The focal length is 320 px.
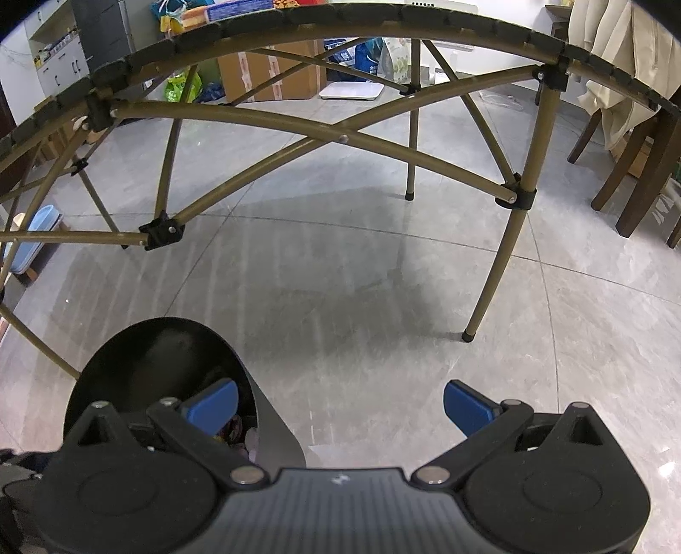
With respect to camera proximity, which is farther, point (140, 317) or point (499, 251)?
point (140, 317)

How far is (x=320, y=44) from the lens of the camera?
1258 millimetres

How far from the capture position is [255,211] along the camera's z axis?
0.793m

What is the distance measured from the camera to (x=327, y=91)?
1.361 metres

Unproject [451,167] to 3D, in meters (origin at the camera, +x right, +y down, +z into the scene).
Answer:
(0.103, -0.133, 0.265)

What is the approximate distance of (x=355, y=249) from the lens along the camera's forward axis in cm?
69.3

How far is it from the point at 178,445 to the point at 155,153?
154.7cm

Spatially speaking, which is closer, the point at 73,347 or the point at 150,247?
the point at 150,247

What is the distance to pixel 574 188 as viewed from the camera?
85.2 centimetres

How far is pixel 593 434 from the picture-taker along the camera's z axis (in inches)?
2.46

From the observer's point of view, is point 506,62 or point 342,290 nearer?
point 342,290

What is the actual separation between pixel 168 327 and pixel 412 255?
530 millimetres

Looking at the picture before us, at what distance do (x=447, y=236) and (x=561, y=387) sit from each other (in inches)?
16.69

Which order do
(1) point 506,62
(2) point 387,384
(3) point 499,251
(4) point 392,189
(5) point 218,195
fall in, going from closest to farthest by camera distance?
(5) point 218,195
(3) point 499,251
(2) point 387,384
(4) point 392,189
(1) point 506,62

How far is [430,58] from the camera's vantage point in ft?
4.690

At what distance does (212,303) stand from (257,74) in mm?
1373

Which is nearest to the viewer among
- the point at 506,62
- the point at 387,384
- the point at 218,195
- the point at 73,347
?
the point at 218,195

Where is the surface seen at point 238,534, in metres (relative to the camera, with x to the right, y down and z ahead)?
(-0.017, 0.036, 0.039)

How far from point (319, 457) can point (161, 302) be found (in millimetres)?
483

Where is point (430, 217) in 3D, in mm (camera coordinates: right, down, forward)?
(221, -228, 749)

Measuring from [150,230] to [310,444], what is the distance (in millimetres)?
376

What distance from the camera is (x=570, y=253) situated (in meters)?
0.669

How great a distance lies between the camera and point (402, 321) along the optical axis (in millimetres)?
580
